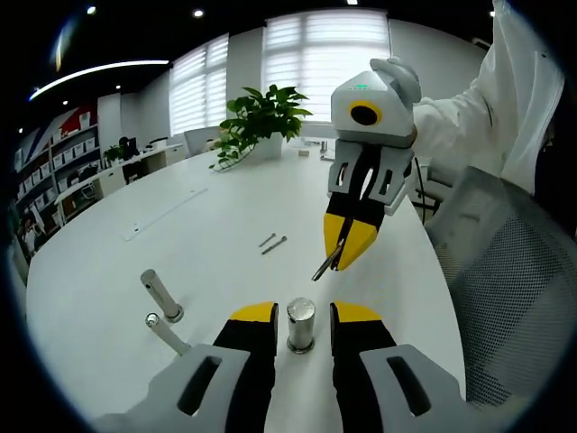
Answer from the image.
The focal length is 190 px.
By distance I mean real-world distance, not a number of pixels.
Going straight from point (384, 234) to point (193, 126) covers 3.78 m.
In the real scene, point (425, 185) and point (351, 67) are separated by 1.66 m, point to point.
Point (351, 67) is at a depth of 1.73 m.
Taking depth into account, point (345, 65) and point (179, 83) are 3.20 m apart.
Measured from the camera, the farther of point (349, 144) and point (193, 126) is point (193, 126).
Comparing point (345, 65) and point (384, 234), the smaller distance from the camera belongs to point (384, 234).
